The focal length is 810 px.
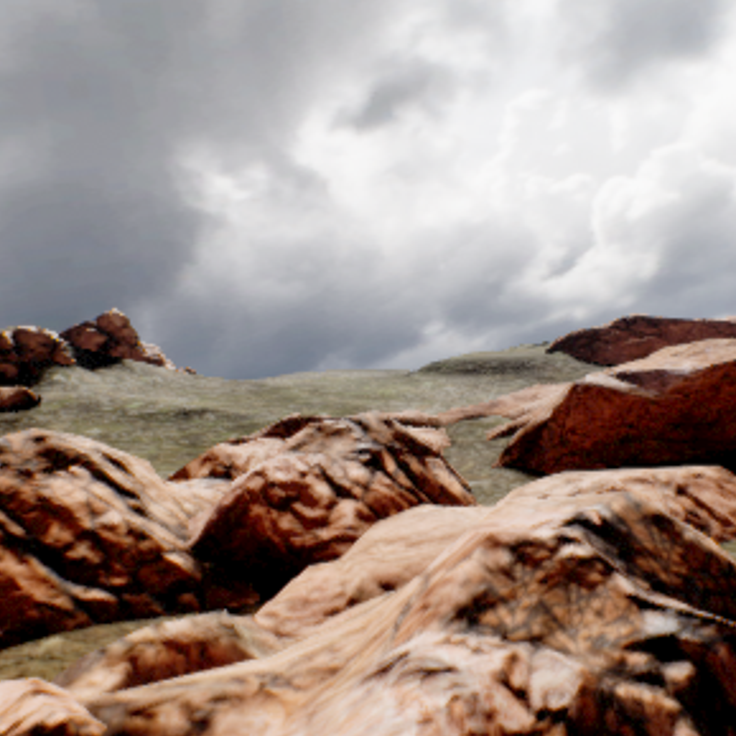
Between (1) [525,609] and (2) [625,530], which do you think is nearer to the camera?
(1) [525,609]

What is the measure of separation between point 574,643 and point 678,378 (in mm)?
35095

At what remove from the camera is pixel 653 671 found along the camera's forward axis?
45.1ft

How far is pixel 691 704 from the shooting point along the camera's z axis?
13.2 m

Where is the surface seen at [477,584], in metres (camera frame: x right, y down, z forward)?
(2.25, 4.37, 16.42)

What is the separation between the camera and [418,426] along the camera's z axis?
63.5 meters

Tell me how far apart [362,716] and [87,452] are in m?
27.3

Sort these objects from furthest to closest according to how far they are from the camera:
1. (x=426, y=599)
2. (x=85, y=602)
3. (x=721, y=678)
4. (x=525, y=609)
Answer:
1. (x=85, y=602)
2. (x=426, y=599)
3. (x=525, y=609)
4. (x=721, y=678)

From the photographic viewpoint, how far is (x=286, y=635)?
1083 inches

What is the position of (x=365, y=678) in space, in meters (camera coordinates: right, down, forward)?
(0.00, 6.01, 15.92)

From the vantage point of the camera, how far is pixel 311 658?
19601 mm

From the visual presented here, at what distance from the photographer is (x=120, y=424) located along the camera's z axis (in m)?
70.9

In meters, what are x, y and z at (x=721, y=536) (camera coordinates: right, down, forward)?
(15.38, 7.31, 34.74)

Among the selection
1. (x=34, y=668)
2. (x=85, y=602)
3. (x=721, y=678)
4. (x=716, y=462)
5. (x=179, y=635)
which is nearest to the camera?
(x=721, y=678)

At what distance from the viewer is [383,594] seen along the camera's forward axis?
28648 mm

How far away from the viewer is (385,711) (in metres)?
12.8

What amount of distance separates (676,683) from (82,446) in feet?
100

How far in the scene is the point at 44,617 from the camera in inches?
1175

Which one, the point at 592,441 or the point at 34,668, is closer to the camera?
the point at 34,668

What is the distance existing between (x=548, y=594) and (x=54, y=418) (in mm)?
64923

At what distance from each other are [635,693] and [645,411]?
36051 millimetres

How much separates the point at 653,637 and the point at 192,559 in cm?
2238

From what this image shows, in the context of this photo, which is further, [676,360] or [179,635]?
[676,360]
